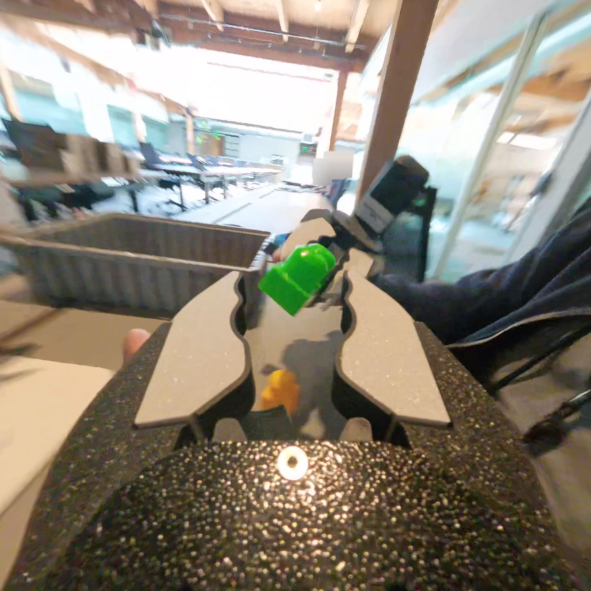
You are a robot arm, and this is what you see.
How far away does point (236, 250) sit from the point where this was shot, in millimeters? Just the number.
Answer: 631
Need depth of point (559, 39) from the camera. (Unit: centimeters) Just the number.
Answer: 213.1
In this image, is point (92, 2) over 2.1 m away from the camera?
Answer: Yes
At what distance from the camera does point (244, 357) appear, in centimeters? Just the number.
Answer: 8.0
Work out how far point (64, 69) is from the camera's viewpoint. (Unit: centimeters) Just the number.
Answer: 454.3
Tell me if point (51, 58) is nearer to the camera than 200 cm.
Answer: No
